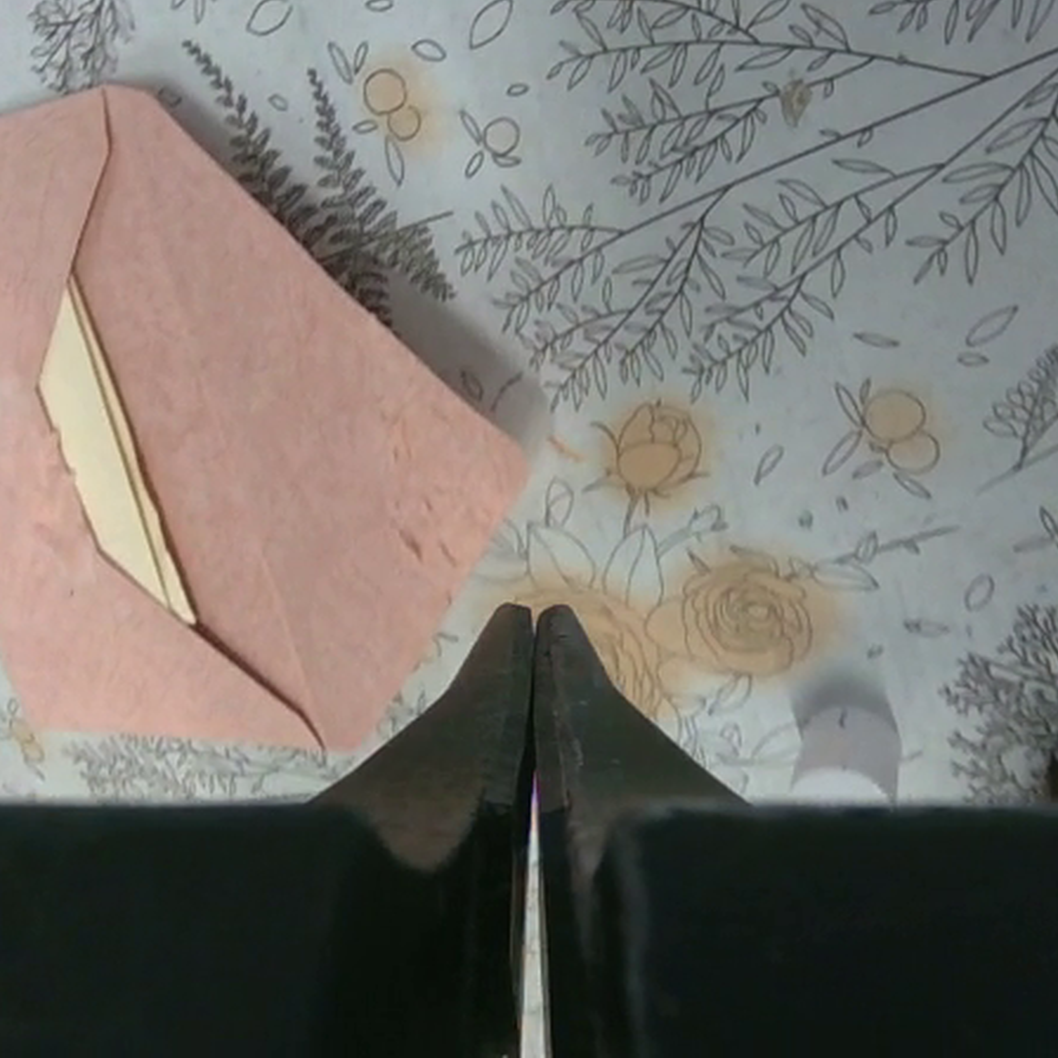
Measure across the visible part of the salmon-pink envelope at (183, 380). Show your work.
Real span: about 16.2 cm
Edge pixels: (60, 101), (345, 747)
Span in pixels = sqrt((345 - 60)^2 + (747 - 101)^2) = 706 px
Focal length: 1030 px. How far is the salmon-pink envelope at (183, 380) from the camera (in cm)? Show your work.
Depth = focal length * real span / span in pixels = 1030 * 16.2 / 706 = 23.6 cm
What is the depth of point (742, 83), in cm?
16.5
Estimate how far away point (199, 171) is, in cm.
19.8
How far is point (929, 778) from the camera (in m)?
0.207
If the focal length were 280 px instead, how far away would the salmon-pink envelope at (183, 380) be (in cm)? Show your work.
Depth = focal length * real span / span in pixels = 280 * 16.2 / 706 = 6.4 cm
